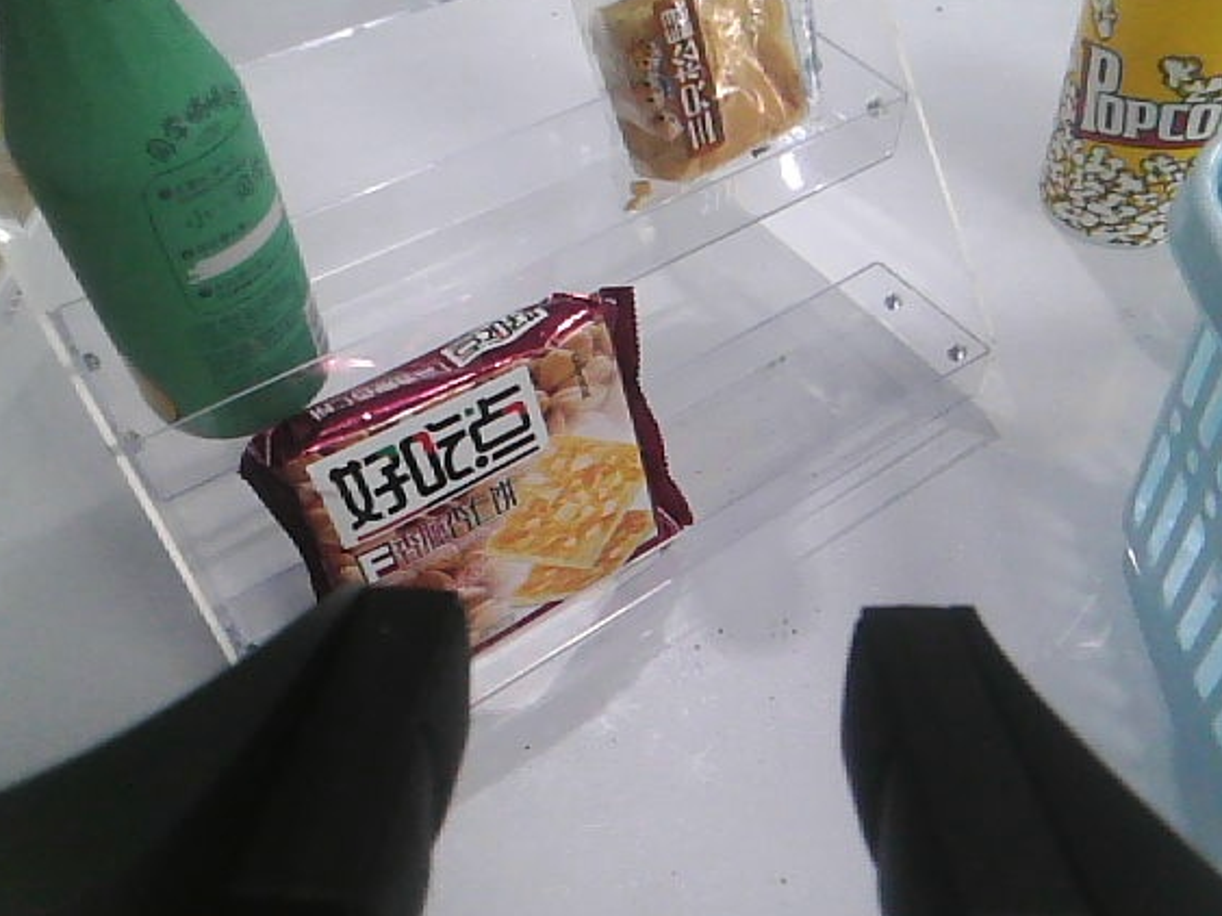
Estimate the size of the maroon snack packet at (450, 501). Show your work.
Real size ≈ 13.5 cm
Endpoints: (307, 568), (647, 409)
Size in the image = √((647 - 307)² + (568 - 409)²) = 375 px
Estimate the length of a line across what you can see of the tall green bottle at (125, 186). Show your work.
Real size ≈ 6.4 cm
Endpoints: (50, 224), (254, 123)
Size in the image = √((254 - 50)² + (224 - 123)²) = 228 px
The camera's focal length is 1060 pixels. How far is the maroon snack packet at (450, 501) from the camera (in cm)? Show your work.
Distance from the camera = focal length × real size / size in the image = 1060 × 13.5 / 375 = 38.2 cm
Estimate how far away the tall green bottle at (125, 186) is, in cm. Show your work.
Distance from the camera = focal length × real size / size in the image = 1060 × 6.4 / 228 = 29.8 cm
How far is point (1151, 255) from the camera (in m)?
0.589
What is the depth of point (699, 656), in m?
0.432
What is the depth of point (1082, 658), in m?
0.432
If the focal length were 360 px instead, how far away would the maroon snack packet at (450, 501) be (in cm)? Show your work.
Distance from the camera = focal length × real size / size in the image = 360 × 13.5 / 375 = 13.0 cm
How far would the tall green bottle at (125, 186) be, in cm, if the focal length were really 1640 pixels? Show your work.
Distance from the camera = focal length × real size / size in the image = 1640 × 6.4 / 228 = 46.0 cm
